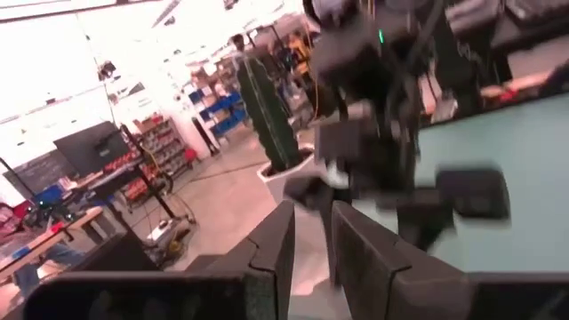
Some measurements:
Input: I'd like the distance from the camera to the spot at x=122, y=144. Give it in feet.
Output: 10.8
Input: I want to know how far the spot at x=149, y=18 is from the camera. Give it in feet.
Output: 16.2
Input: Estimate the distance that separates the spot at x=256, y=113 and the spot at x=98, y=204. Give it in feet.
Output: 10.7
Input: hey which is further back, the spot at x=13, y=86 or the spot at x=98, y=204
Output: spot at x=13, y=86
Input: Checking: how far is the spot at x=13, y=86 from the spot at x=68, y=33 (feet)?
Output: 3.6
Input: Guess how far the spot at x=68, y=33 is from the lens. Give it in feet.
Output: 14.5
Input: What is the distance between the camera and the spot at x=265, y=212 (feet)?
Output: 9.5
